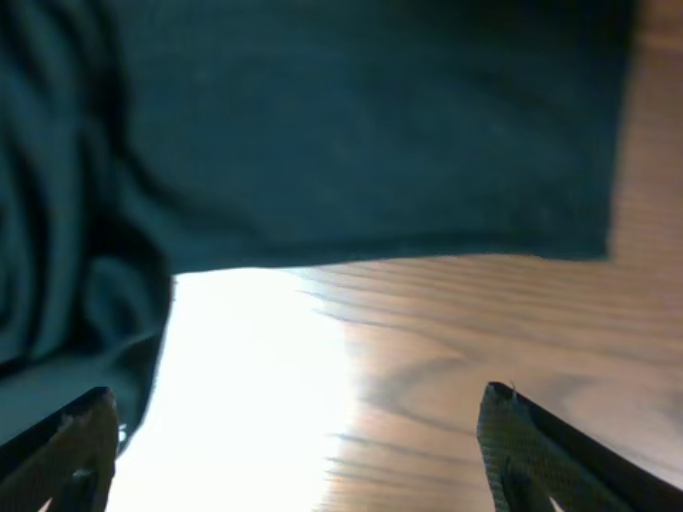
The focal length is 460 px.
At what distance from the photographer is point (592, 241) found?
10.47 inches

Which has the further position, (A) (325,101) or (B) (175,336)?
(B) (175,336)

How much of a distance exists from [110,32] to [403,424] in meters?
0.274

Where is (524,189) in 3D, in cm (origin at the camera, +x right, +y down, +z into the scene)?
(9.6, -3.5, 25.5)

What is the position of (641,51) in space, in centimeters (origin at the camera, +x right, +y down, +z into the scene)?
(14.5, -10.0, 23.9)

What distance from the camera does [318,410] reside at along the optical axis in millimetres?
286

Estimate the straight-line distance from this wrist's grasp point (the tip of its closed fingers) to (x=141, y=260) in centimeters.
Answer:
17.6

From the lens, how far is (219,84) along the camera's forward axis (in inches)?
9.00

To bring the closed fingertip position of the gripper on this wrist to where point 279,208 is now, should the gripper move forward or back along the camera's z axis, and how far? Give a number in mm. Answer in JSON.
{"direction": "forward", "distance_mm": 154}

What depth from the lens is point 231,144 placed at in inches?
9.33

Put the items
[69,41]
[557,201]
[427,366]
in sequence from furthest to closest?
[427,366], [557,201], [69,41]

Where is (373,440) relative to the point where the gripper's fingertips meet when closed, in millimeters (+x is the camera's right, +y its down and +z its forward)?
(29, 82, 200)

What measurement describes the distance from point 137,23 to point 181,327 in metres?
0.165

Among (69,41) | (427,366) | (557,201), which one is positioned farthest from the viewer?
(427,366)

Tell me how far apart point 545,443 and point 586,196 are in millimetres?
220

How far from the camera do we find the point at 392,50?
230 mm

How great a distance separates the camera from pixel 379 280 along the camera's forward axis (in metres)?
0.264

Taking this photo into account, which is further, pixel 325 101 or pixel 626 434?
pixel 626 434

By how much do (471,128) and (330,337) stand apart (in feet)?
0.452

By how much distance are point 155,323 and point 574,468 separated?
216mm

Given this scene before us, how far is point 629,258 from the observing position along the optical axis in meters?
0.270

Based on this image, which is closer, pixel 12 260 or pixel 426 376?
pixel 12 260

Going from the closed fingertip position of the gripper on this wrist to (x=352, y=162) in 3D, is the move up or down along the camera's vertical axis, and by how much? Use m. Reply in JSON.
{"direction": "up", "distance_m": 0.083}

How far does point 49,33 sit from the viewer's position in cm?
19.8

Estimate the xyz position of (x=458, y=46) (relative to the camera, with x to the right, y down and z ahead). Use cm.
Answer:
(5.7, -10.3, 23.2)

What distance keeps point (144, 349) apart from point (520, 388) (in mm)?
220

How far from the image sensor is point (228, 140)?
236 millimetres
